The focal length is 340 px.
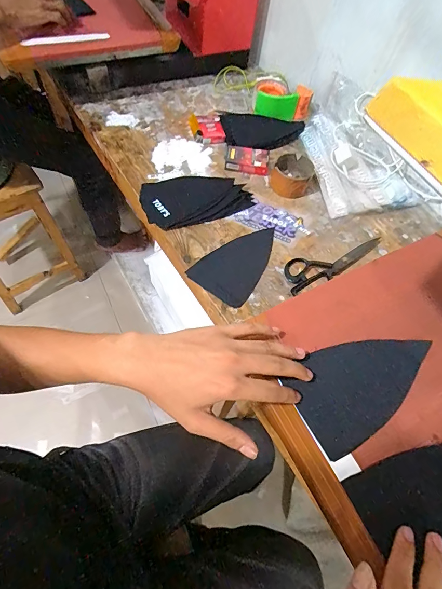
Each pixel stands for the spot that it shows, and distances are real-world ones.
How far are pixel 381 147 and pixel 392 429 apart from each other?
0.646m

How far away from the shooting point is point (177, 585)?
18.67 inches

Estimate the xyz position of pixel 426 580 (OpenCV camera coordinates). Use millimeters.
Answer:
(160, 224, 266)

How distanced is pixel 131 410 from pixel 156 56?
103.8 centimetres

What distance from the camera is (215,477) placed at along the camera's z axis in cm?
56.1

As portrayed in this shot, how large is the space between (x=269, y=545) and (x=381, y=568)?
31.8cm

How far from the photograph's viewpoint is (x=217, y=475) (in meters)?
0.561

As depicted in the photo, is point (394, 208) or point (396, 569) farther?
point (394, 208)

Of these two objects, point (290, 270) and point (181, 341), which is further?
point (290, 270)

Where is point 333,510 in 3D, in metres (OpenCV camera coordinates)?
(0.101, 0.195, 0.306)

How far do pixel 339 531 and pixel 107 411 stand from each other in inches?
39.76

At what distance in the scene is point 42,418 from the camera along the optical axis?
3.679 feet

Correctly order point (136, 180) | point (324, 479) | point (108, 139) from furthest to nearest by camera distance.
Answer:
point (108, 139) > point (136, 180) > point (324, 479)

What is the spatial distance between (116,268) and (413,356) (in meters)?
1.243

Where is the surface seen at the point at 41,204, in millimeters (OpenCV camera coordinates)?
(-547, -275, 1009)

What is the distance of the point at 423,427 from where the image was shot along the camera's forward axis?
0.351m

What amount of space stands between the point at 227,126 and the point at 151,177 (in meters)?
0.229

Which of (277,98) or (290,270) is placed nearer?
(290,270)

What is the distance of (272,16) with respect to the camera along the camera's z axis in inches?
34.01

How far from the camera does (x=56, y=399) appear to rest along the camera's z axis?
1.147 m

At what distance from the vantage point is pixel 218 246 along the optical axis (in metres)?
0.627

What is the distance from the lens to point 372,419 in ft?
1.151

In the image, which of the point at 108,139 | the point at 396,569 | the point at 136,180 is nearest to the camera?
the point at 396,569
